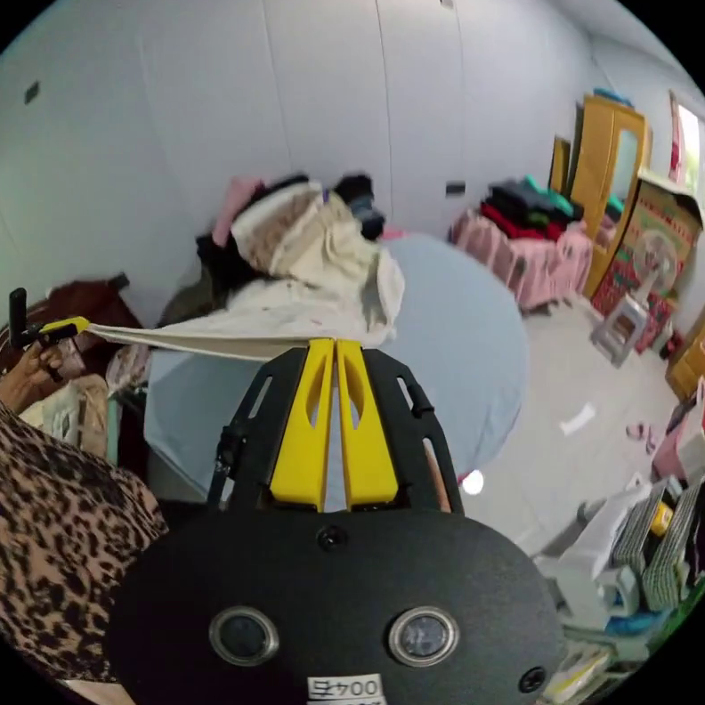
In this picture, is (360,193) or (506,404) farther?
(360,193)

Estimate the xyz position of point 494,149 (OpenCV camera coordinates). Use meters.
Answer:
(1.079, -1.478, 1.311)

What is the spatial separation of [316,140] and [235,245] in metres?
0.742

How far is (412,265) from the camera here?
3.418 ft

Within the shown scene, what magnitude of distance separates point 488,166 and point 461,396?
6.048 feet

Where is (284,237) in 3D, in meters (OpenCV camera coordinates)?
(-0.267, -0.460, 0.908)

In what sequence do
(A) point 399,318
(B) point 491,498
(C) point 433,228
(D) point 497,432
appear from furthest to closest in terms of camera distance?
(C) point 433,228
(B) point 491,498
(A) point 399,318
(D) point 497,432

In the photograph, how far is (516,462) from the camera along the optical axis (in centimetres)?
122.9

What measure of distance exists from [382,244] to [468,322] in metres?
0.644

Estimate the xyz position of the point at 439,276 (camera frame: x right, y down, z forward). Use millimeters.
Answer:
(362, -312, 976)

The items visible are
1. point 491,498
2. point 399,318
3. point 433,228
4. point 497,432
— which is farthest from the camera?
point 433,228

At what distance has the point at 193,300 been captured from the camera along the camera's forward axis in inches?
36.74

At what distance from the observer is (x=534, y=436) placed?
4.272 feet

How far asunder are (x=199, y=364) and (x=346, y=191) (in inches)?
37.75

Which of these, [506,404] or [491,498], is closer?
[506,404]

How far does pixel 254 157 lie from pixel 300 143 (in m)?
0.252

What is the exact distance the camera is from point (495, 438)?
0.544 meters

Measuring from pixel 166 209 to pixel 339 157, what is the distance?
998 millimetres

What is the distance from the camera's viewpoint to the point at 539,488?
1109 mm

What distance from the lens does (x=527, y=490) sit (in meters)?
1.117

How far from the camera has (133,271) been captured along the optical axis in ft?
3.608

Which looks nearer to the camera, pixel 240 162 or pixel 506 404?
pixel 506 404

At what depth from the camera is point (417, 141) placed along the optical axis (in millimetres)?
1174
